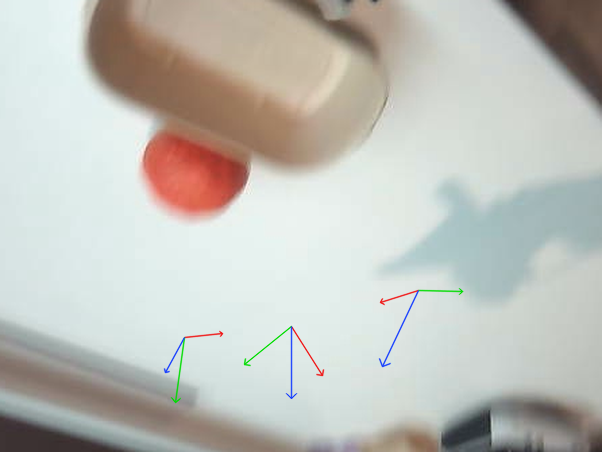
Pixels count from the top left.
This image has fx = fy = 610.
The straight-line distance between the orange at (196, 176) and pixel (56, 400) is 49.6 centimetres.
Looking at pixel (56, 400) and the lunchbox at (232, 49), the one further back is pixel (56, 400).
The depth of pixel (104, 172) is 49.6 centimetres.
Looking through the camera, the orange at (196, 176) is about 42.0 centimetres away.
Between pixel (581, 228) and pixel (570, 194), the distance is 5.4 centimetres.
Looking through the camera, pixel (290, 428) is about 87.6 centimetres away.
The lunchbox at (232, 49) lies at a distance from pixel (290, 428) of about 61.5 centimetres.
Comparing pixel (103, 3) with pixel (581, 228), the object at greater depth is pixel (581, 228).
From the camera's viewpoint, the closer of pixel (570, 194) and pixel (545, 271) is pixel (570, 194).
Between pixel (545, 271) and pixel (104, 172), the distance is 44.0 centimetres.
